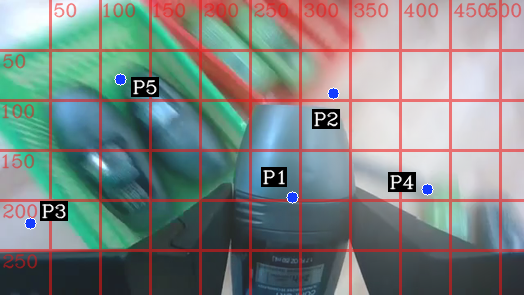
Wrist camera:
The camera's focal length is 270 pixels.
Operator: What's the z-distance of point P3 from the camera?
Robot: 18.2 cm
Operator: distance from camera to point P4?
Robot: 26.0 cm
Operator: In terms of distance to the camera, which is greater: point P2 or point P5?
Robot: point P2
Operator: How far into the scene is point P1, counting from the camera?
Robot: 8.5 cm
